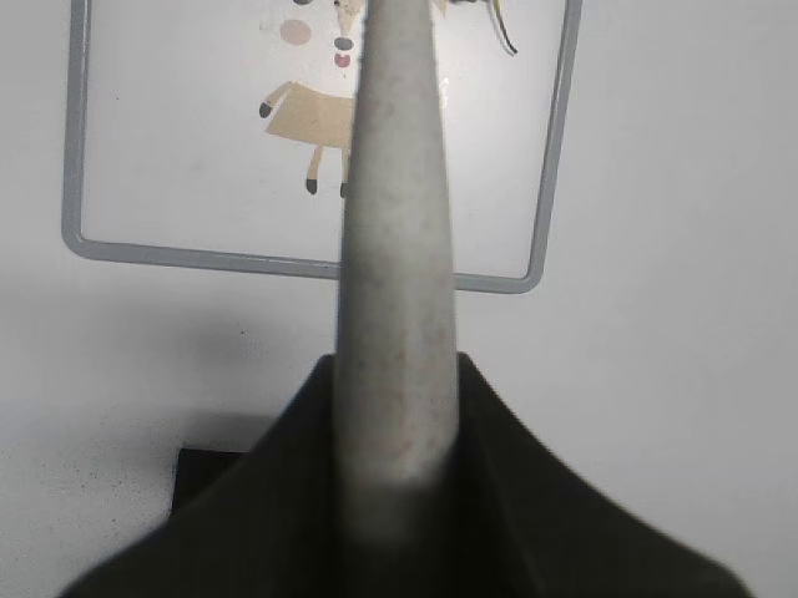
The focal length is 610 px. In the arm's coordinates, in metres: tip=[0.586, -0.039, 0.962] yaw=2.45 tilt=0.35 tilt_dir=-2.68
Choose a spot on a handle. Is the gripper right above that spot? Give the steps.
Handle: pixel (393, 274)
Going straight down, the gripper lands at: (395, 404)
Error right in the picture ≈ -0.004 m
Error up in the picture ≈ 0.029 m
Picture right, in the arm's axes = (cos(yaw), sin(yaw)) = (cos(2.45), sin(2.45)) = (-0.770, 0.638)
Picture up, in the arm's axes = (-sin(yaw), cos(yaw)) = (-0.638, -0.770)
Move = error right × picture right + error up × picture up = -0.004 × (-0.770, 0.638) + 0.029 × (-0.638, -0.770) = (-0.015, -0.025) m
Goal = tip + move = (0.586, -0.039) + (-0.015, -0.025) = (0.571, -0.064) m
Length of the move = √((-0.015)² + (-0.025)²) = 0.029 m
Lined up (within 0.02 m)? 0.029 ≥ 0.02, so no
